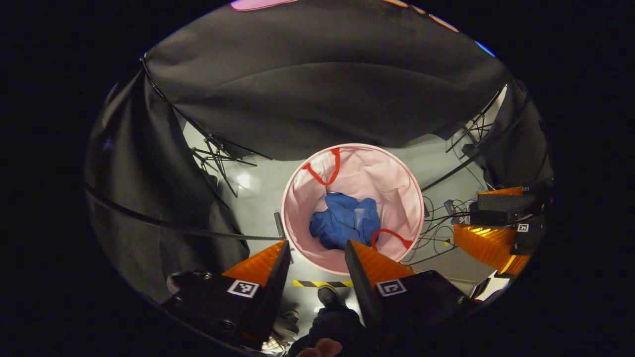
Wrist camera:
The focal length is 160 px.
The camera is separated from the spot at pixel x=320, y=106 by 49.5 cm.
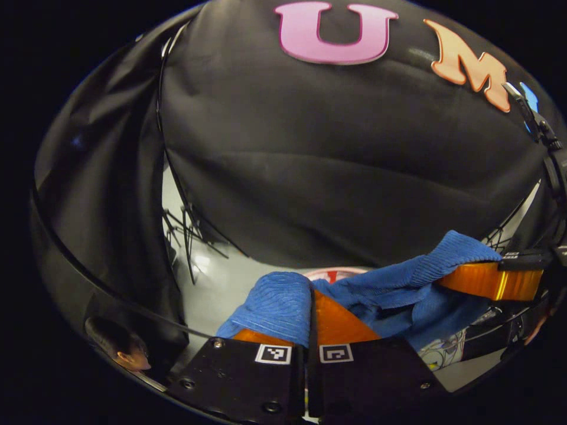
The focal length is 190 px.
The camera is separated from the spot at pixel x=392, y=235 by 58.1 cm.
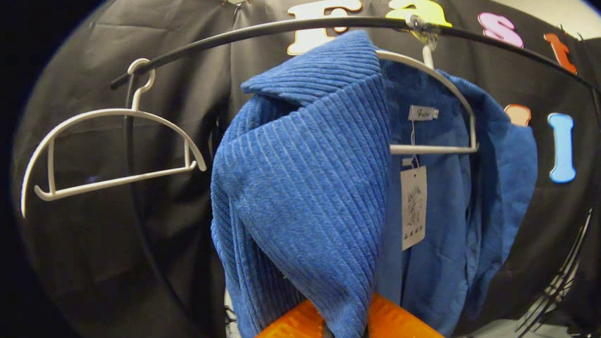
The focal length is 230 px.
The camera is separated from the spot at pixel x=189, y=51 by 21.1 cm.
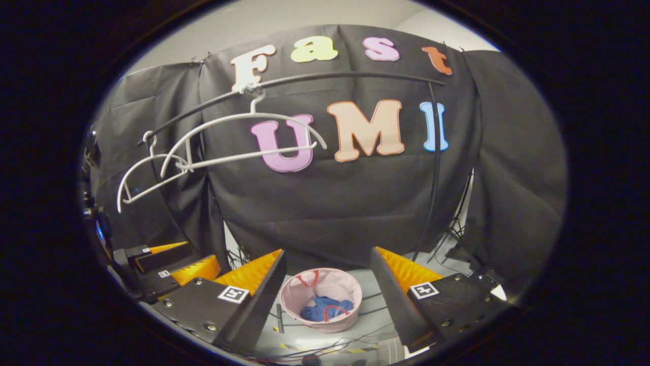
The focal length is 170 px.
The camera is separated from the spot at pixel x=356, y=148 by 70.4 cm.
